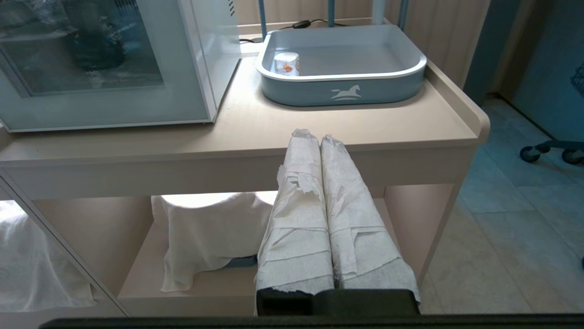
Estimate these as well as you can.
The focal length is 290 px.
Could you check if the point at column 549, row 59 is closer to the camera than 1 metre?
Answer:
No
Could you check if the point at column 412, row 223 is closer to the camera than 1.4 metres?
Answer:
Yes
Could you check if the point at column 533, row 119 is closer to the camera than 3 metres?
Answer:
Yes
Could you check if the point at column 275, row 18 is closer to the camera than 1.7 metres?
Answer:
Yes
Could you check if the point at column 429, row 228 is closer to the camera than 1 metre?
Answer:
Yes
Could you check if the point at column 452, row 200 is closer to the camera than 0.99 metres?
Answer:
Yes
